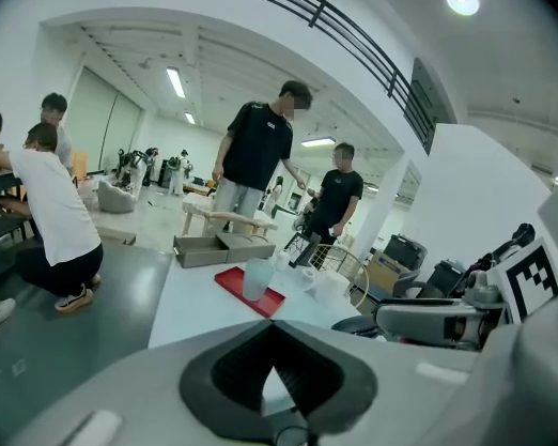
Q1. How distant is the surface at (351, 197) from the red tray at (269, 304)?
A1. 133.8 cm

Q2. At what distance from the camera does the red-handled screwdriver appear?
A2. No red-handled screwdriver in this image

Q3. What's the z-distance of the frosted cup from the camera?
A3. 37.9 cm

